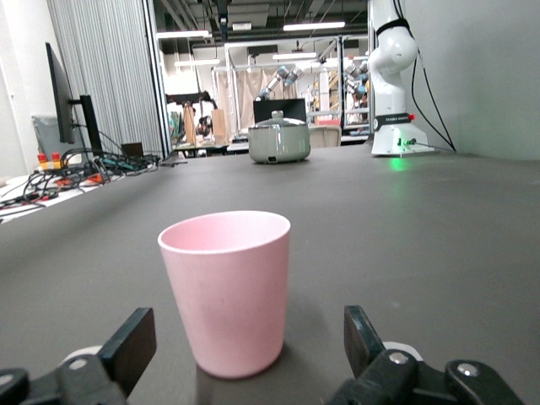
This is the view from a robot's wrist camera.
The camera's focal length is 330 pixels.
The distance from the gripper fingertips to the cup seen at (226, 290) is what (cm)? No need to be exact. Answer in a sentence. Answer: The separation between the fingertips and the cup seen at (226, 290) measures 2 centimeters.
